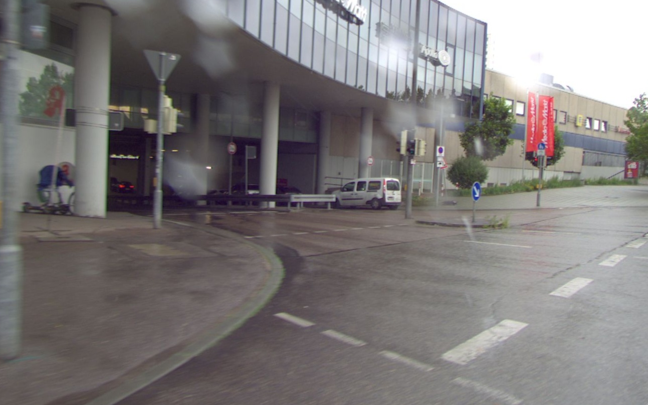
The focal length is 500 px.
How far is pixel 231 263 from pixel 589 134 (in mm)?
67230

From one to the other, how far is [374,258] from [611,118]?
7128 cm

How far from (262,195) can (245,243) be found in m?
13.8

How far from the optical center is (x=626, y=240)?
11.8 meters

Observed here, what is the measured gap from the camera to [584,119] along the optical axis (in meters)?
62.4

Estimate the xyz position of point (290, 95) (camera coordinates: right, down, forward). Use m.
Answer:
(-1.96, -6.00, 28.83)

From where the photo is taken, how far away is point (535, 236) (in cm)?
1237

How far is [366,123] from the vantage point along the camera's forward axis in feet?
106

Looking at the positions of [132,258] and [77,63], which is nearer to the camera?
[132,258]

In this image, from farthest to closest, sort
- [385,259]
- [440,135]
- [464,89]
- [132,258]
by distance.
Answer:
[440,135] → [464,89] → [385,259] → [132,258]

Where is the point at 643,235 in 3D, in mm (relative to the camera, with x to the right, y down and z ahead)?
(8149, 809, 12729)

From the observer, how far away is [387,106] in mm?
32001

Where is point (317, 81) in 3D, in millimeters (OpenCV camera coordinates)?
(-290, -5533, 23506)

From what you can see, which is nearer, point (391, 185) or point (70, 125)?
point (70, 125)

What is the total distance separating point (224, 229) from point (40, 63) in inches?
347

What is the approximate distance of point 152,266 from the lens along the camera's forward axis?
277 inches

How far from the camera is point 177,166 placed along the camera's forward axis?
66245 millimetres

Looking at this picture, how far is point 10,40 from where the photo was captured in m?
3.46

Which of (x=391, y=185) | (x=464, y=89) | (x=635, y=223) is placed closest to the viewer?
(x=635, y=223)

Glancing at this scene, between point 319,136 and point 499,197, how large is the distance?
13057mm

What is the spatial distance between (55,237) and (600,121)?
71973 millimetres

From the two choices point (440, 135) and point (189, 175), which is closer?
point (189, 175)

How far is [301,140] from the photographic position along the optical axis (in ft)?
116
